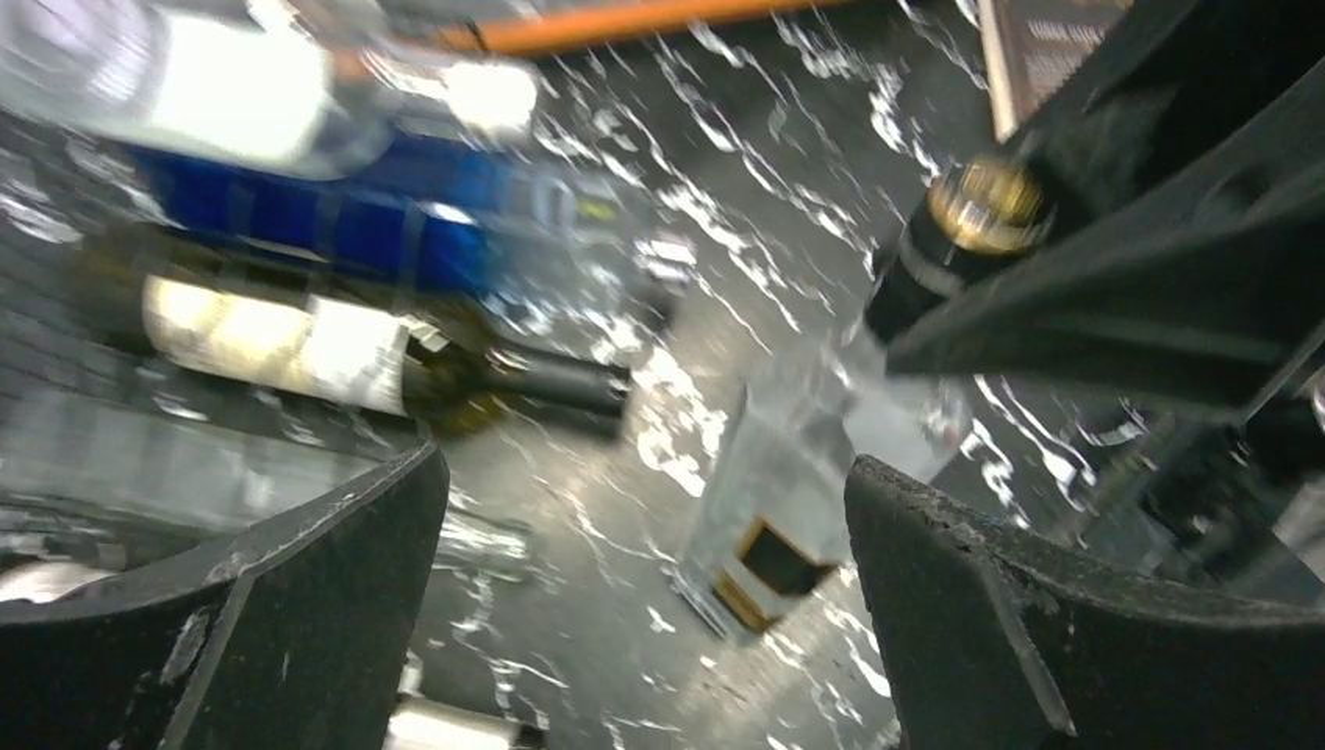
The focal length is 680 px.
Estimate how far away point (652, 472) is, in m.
0.407
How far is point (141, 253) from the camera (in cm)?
34.4
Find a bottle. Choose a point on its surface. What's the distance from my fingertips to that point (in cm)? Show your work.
Where the fingertips would meet: at (639, 462), depth ~ 14.9 cm
Bottle: at (205, 308), depth ~ 32.9 cm
Forward = object depth - fingertip depth = 32.9 - 14.9 = 18.0 cm
Right of the fingertips ~ -21.6 cm
Down from the fingertips ~ -5.4 cm
Straight-line distance = sqrt(forward**2 + right**2 + down**2) = sqrt(18.0**2 + (-21.6)**2 + (-5.4)**2) = 28.6 cm
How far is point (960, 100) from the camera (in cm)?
49.6
